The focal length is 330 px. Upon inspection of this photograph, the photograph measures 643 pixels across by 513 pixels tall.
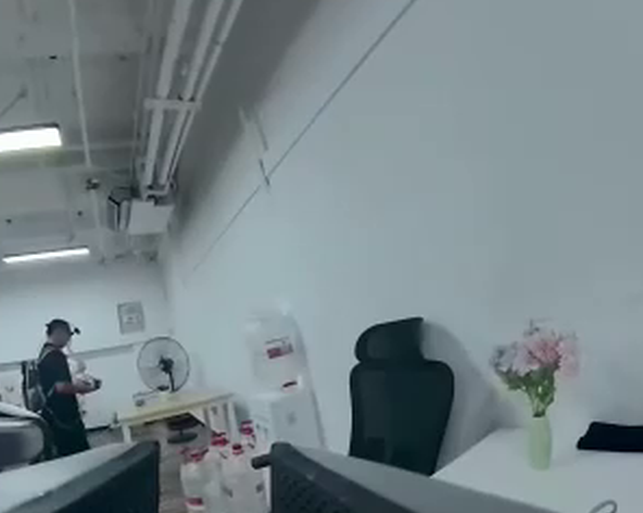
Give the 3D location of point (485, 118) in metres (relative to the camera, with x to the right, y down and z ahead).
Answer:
(0.504, -0.407, 0.981)

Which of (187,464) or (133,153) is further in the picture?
(133,153)

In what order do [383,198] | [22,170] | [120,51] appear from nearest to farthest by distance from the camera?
[383,198], [120,51], [22,170]

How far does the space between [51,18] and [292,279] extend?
2.577m

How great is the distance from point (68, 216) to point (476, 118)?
16.387 ft

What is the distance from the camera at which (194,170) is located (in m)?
3.318

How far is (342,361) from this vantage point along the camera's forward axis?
165.2 cm

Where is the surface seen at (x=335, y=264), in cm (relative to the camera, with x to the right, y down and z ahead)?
(6.9, 3.6, 163.6)

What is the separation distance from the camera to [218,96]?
2.546 meters

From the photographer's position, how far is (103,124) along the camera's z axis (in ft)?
9.148

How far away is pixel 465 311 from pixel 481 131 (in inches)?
21.90

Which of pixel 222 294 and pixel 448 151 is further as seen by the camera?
pixel 222 294

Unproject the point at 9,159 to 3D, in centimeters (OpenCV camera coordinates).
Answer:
(-318.8, -117.7, 241.2)

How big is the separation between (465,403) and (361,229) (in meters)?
0.789

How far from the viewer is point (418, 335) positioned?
115.3 centimetres

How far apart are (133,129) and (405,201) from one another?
3.068 metres

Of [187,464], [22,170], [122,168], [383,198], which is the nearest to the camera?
[383,198]

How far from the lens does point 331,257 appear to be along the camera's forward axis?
1666 mm

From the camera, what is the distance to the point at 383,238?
1381 millimetres

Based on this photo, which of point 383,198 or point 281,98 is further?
point 281,98

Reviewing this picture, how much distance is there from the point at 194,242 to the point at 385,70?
296.0cm

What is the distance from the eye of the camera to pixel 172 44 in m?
1.476

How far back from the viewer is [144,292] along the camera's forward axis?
4.800 m
